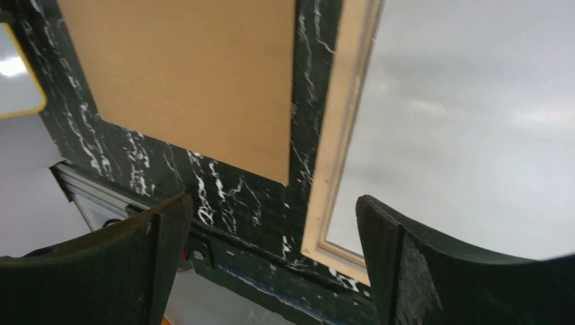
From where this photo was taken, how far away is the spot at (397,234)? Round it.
Somewhere near 10 cm.
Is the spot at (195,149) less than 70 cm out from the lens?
Yes
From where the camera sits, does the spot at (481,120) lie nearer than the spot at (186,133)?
Yes
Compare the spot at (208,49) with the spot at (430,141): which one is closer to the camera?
Pretty sure it's the spot at (430,141).
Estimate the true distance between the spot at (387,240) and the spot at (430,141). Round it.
Around 14 cm, point to point.
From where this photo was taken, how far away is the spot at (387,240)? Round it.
About 10 cm.
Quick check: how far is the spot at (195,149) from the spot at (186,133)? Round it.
approx 2 cm
